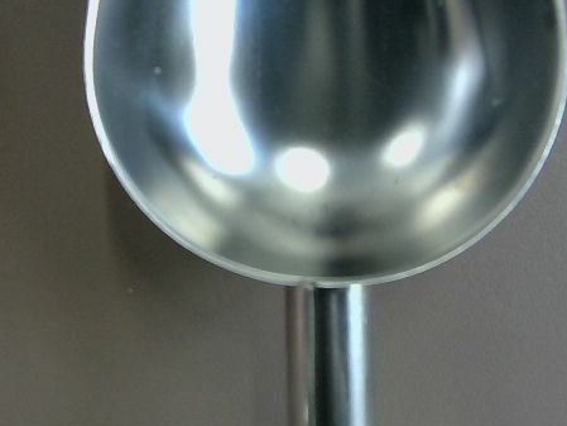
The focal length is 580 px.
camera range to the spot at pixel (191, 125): 131 mm
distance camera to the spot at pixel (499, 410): 173 mm
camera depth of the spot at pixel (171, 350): 170 mm
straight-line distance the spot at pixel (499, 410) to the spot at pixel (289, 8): 128 mm
